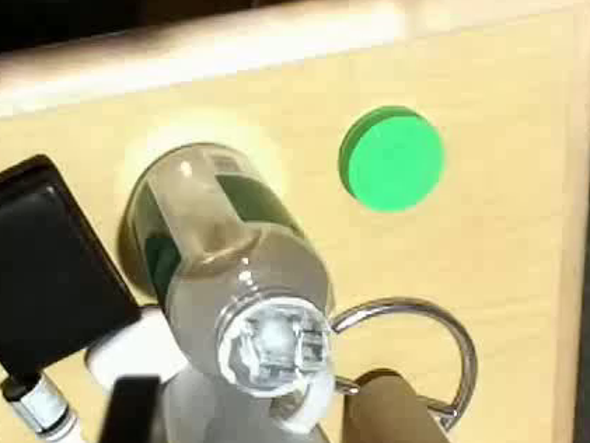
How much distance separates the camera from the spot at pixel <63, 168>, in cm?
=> 55.4
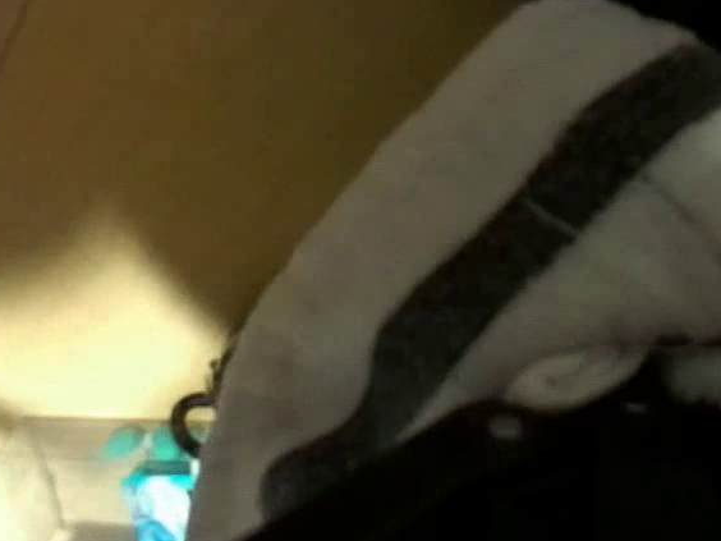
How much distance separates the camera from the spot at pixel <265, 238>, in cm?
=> 23.1
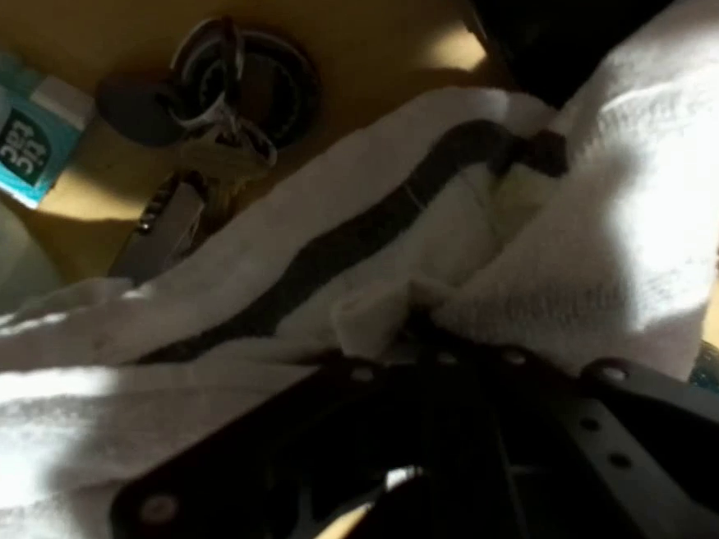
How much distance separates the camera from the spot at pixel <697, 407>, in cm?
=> 11.1
